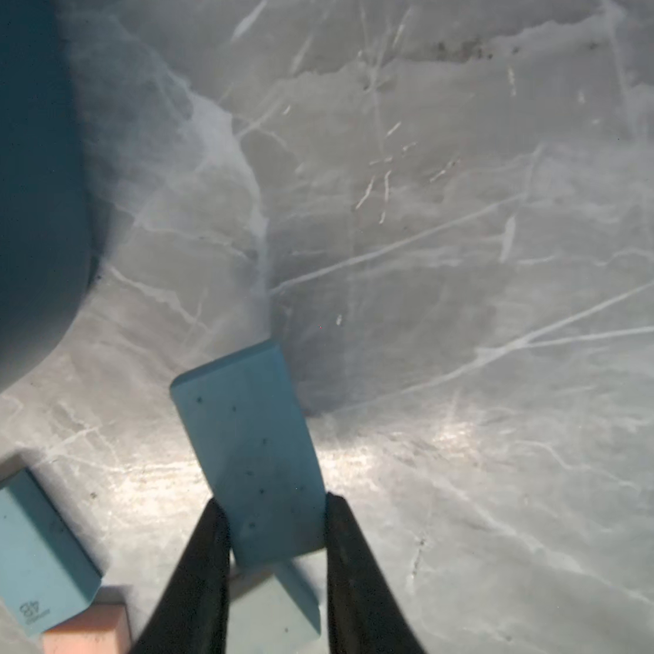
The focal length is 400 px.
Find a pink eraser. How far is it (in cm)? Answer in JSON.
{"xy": [97, 633], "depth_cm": 12.4}
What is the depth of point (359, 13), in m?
0.10
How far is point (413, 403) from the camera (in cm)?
11.6
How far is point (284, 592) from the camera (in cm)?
11.8
